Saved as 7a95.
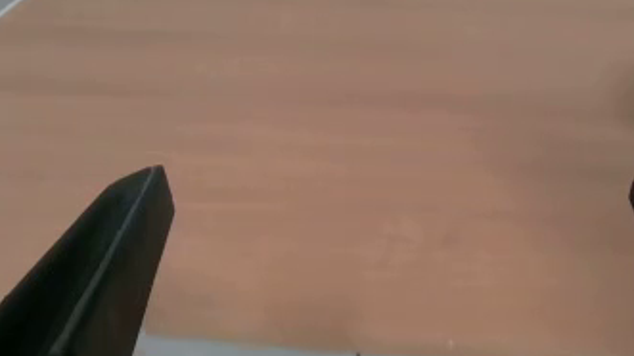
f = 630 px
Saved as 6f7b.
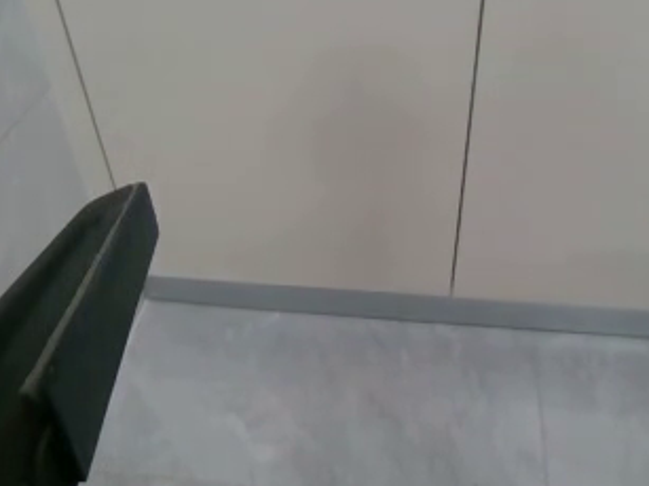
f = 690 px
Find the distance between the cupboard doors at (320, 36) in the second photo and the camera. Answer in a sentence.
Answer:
The z-distance from the camera to the cupboard doors at (320, 36) in the second photo is 26.6 in.
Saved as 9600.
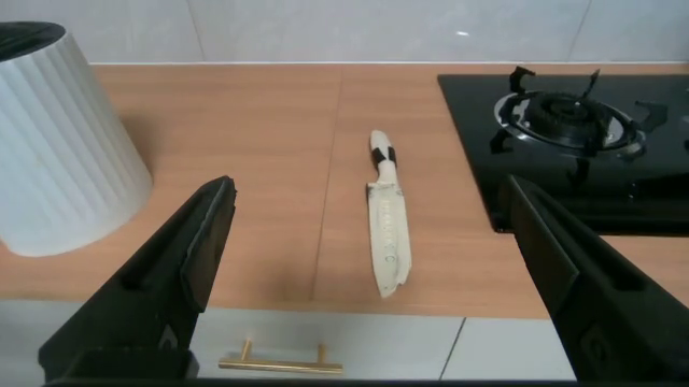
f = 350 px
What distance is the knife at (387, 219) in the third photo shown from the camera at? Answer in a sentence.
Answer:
The knife at (387, 219) in the third photo shown is at a depth of 15.3 in.
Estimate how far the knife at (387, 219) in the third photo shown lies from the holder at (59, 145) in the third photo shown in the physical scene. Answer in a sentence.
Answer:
The knife at (387, 219) in the third photo shown lies at a distance from the holder at (59, 145) in the third photo shown of about 12.9 in.
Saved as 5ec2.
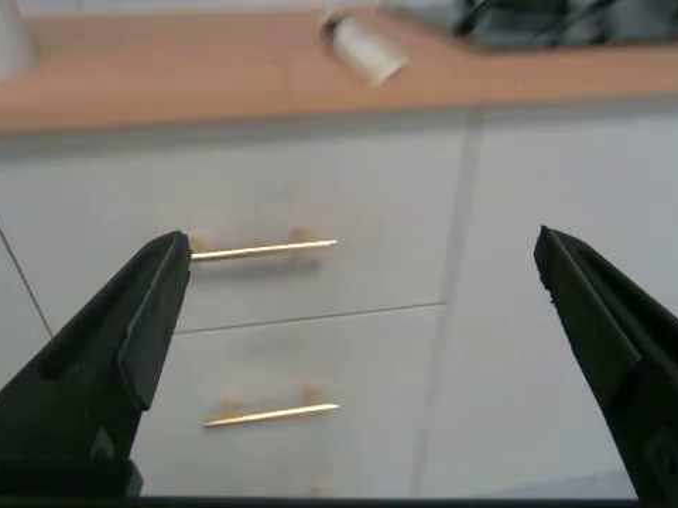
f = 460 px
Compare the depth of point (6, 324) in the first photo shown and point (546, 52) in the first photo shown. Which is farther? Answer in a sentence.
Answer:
Comparing point (6, 324) in the first photo shown with point (546, 52) in the first photo shown, the object at greater depth is point (546, 52) in the first photo shown.
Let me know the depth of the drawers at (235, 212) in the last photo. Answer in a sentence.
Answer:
The depth of the drawers at (235, 212) in the last photo is 17.3 in.
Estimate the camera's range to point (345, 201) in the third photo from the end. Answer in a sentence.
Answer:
Point (345, 201) in the third photo from the end appears at a camera distance of 32.5 in.
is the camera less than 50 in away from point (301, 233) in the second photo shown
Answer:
yes
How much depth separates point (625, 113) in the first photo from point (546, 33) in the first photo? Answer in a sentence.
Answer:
The distance from the camera to point (546, 33) in the first photo minus the distance to point (625, 113) in the first photo comes out to 5.3 in.
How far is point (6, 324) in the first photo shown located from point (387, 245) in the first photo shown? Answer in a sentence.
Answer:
Taking depth into account, point (6, 324) in the first photo shown and point (387, 245) in the first photo shown are 13.3 in apart.
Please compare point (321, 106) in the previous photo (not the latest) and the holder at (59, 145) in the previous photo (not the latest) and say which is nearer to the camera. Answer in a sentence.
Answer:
Comparing point (321, 106) in the previous photo (not the latest) with the holder at (59, 145) in the previous photo (not the latest), the nearer to the camera is the holder at (59, 145) in the previous photo (not the latest).
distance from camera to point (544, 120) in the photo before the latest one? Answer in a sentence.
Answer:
The depth of point (544, 120) in the photo before the latest one is 21.0 in.
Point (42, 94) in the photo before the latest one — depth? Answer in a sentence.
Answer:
The estimated depth of point (42, 94) in the photo before the latest one from the camera is 11.8 in.
